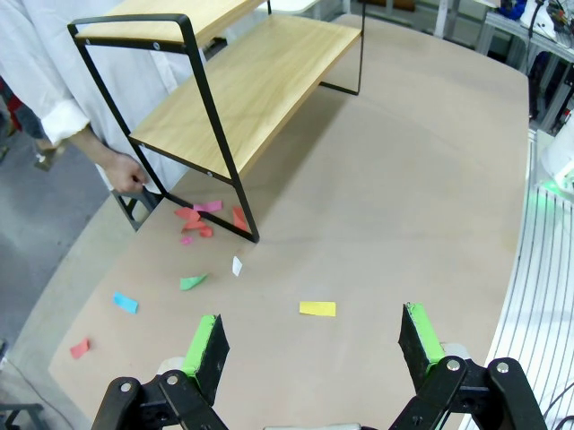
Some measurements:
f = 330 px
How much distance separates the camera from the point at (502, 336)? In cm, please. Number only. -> 51.7
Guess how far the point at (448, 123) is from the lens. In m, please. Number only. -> 0.610
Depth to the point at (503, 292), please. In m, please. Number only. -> 0.426
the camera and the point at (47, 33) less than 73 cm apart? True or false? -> True.
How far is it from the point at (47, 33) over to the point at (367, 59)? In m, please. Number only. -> 0.721
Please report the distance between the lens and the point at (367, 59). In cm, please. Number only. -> 73.9
